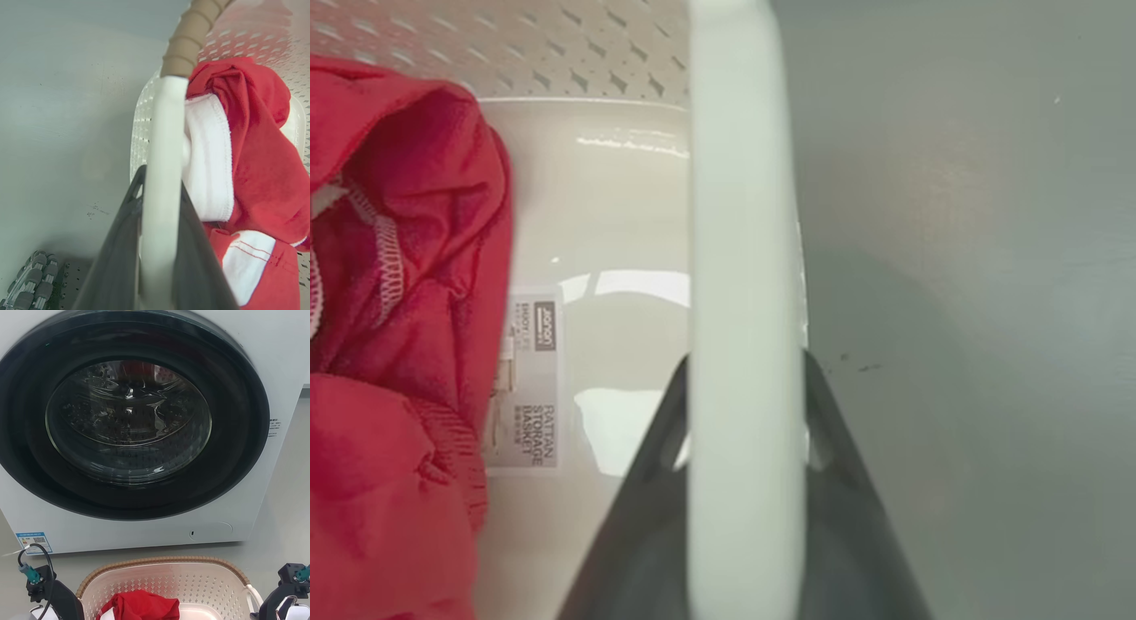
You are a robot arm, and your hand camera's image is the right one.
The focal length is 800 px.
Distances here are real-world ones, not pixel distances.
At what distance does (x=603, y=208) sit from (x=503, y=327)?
4.8 cm

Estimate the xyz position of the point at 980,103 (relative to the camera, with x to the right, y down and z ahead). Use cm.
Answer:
(12.3, -9.8, 37.5)

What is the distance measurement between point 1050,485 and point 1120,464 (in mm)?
31

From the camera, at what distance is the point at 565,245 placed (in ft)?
0.831

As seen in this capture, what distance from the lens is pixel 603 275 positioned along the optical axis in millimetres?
252

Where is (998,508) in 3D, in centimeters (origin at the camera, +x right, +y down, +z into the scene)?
(12.0, 8.6, 33.4)

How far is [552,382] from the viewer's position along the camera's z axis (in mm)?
250

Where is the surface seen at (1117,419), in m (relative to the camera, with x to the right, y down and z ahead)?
(0.171, 0.047, 0.329)

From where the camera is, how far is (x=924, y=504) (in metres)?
0.337

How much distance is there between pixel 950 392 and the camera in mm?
337

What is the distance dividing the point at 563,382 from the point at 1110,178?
0.263 metres

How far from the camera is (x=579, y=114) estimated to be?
24.8cm

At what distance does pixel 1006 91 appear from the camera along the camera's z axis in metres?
0.373

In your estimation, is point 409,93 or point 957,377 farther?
point 957,377

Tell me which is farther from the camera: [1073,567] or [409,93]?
[1073,567]

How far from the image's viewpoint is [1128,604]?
1.045ft

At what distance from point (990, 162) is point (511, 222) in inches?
8.95

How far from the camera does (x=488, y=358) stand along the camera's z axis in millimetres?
246

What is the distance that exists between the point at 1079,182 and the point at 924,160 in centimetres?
7.1

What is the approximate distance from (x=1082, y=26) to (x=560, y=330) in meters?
0.283
